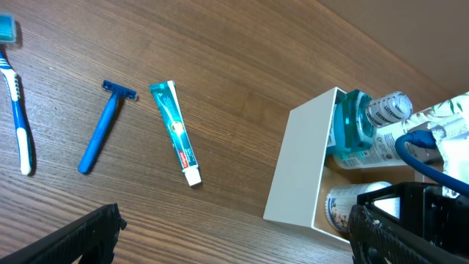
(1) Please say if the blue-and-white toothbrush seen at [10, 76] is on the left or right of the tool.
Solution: left
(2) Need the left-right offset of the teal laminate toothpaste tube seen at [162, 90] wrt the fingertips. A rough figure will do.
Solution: 10 centimetres to the left
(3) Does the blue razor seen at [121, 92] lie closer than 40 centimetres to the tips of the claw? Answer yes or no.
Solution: yes
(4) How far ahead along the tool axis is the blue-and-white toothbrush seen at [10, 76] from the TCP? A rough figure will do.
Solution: 18 centimetres
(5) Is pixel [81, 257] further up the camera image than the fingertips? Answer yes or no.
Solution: no
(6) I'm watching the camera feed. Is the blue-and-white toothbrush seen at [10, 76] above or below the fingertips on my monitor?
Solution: above
